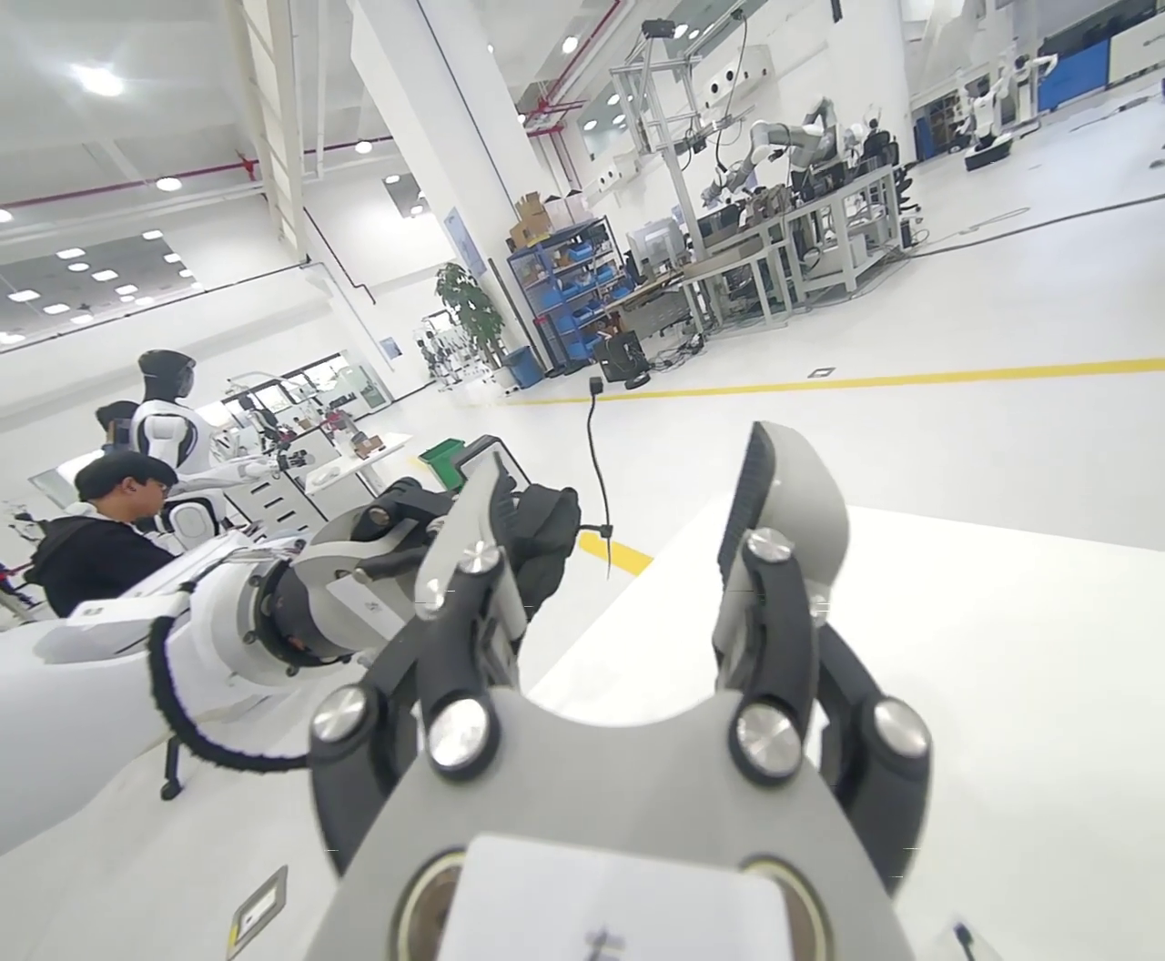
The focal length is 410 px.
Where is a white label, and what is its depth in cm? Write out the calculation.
Location: (528, 899)
Edge pixels: (455, 897), (782, 897)
Size in the image = 782 - 455 = 327 px
True size ≈ 3.4 cm
Distance = focal length * true size / size in the image = 410 * 3.4 / 327 = 4.3 cm
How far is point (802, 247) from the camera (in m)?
3.523
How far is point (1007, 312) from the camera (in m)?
2.068
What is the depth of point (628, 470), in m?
2.280
